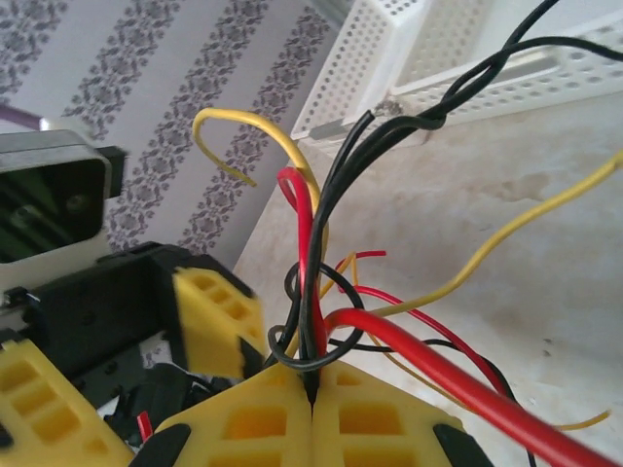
By my estimate, pixel <478, 328> is 0.296m from the camera.
By my estimate, pixel <255, 94> is 0.785m from the camera.
By my estimate, pixel <219, 128> is 0.759m from the camera.
By my estimate, pixel <599, 252> is 0.253m from the camera.
By my estimate, pixel <153, 276> is 0.194m from the camera.
